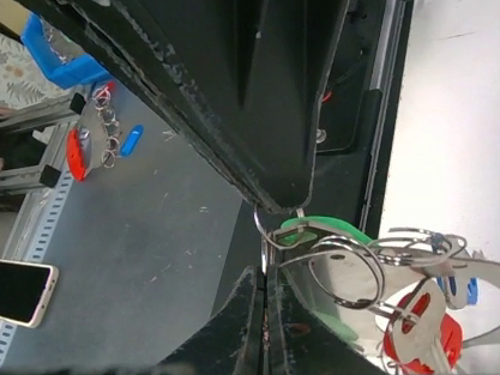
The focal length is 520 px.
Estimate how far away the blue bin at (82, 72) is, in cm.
76.1
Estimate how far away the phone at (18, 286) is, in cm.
66.5
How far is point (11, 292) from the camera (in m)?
0.688
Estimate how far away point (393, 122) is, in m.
0.446
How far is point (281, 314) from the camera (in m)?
0.103
